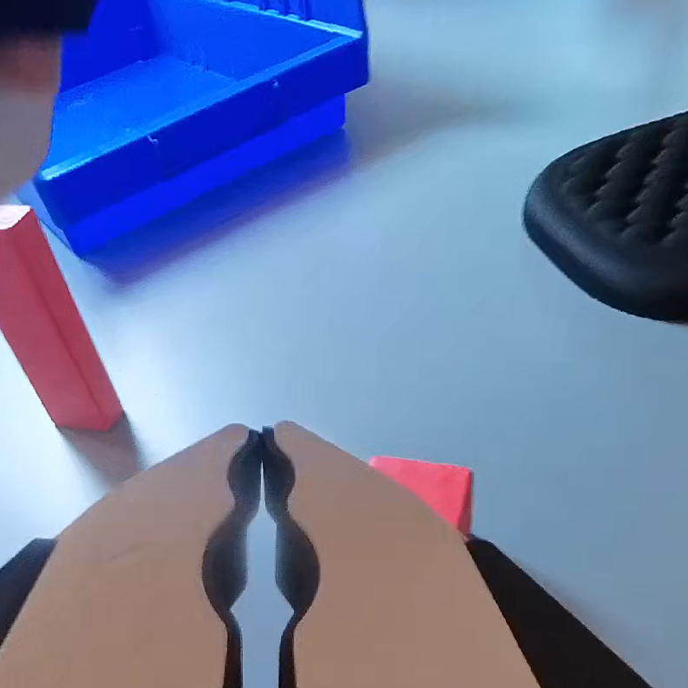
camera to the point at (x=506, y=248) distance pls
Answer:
Depth: 13.4 inches.
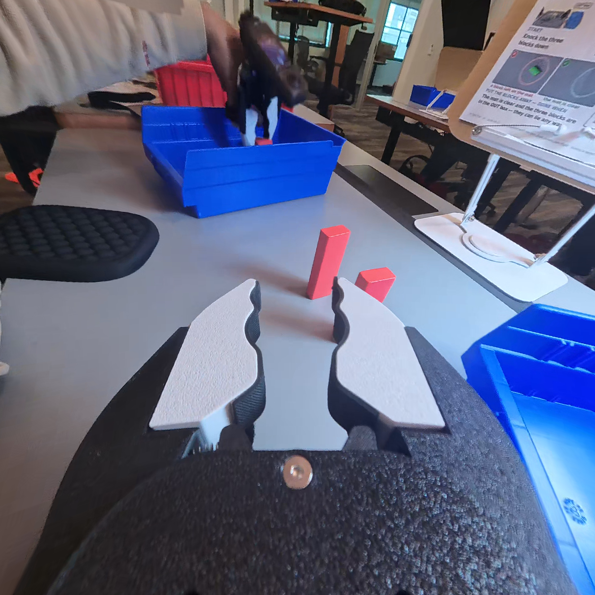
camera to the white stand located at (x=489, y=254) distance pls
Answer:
Depth: 16.6 inches.
